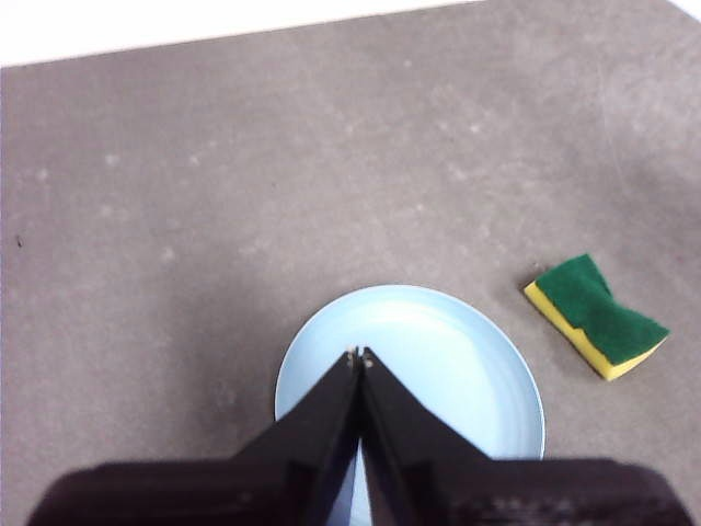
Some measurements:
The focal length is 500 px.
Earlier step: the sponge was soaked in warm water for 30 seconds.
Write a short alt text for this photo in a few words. Light blue plate and sponge on a grey-brown surface
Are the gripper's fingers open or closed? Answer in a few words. Closed, or very nearly so
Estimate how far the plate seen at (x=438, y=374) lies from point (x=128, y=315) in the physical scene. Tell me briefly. Around 26.4 centimetres, point to point.
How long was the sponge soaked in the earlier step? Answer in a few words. 30 seconds
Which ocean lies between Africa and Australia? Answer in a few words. The Indian Ocean
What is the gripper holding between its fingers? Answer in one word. Nothing
